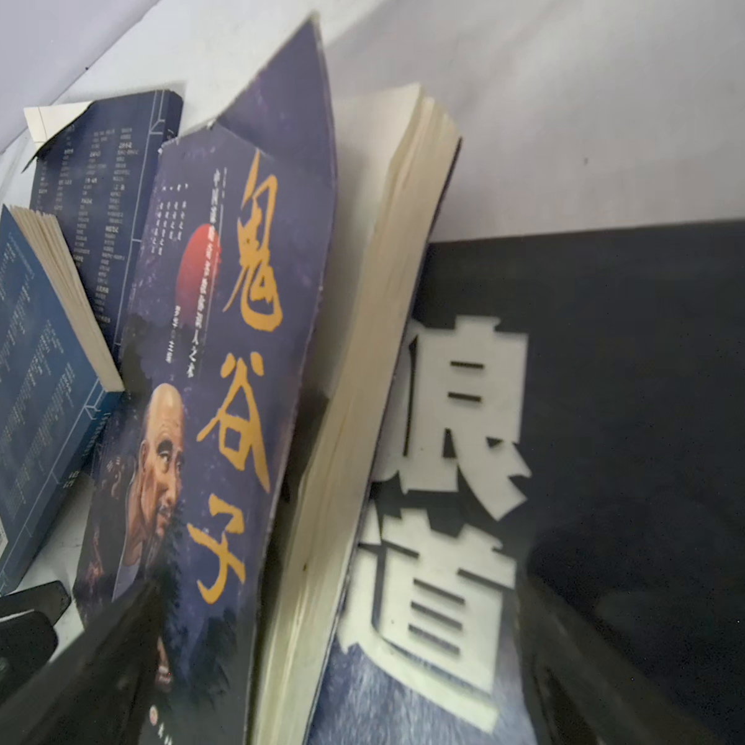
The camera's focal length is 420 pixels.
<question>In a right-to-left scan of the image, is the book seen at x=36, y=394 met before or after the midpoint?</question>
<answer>after</answer>
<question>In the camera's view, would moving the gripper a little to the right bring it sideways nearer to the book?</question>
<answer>no</answer>
